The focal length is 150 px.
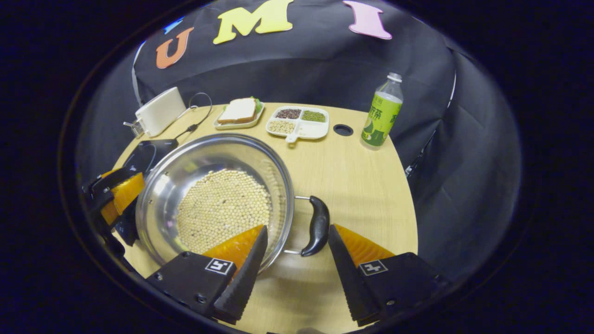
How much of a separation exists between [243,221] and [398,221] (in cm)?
26.3

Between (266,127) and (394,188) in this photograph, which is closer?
(394,188)

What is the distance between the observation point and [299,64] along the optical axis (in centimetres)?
44.8

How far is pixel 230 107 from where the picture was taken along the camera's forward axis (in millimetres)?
410

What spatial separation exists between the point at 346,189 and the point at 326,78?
51.1 centimetres

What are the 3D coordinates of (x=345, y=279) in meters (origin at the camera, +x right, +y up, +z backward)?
(0.033, -0.087, -0.074)

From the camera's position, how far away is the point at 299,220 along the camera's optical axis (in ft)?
0.724

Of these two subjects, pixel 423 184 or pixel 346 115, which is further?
pixel 423 184

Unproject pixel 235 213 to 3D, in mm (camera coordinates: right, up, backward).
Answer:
(-106, -82, -227)

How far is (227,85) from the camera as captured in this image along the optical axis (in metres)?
0.534

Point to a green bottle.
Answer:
[381, 114]

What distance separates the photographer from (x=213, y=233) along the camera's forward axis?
0.199 meters

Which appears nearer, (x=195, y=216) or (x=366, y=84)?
(x=195, y=216)

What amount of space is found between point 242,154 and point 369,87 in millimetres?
569

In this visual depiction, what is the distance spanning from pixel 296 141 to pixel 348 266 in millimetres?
313

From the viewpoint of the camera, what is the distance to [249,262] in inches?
3.11

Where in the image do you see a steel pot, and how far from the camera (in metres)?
(185, 162), 0.238 metres

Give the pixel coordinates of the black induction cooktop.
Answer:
(149, 153)

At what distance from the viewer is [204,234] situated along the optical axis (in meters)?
0.195

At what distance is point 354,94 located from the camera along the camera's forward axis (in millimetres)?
519
